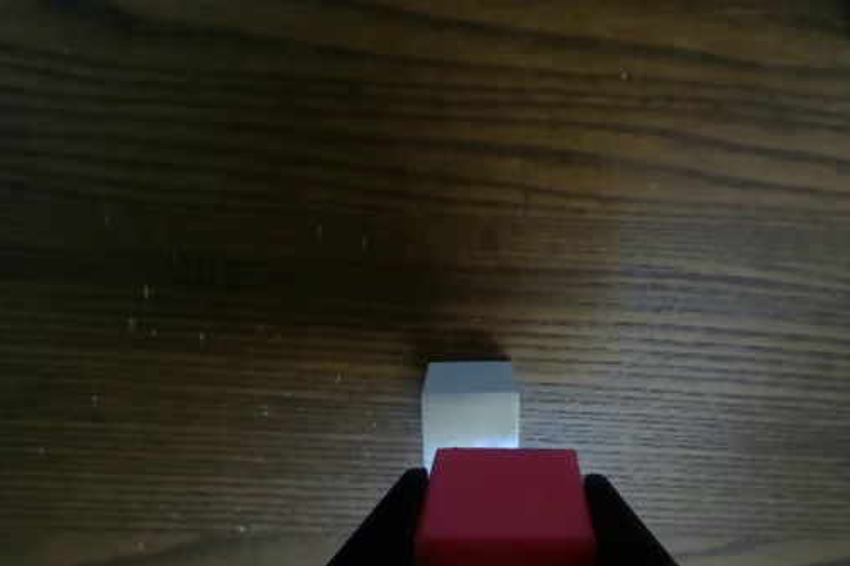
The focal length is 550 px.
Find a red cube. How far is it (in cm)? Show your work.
Location: (505, 544)
Endpoints: (419, 529), (591, 529)
Size in pixels = 591 − 419 = 172 px
Real size ≈ 2.5 cm
Distance = focal length × real size ÷ size in pixels = 550 × 2.5 ÷ 172 = 8.0 cm
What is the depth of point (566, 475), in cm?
9.3
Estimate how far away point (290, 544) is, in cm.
17.8
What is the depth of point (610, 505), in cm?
8.4
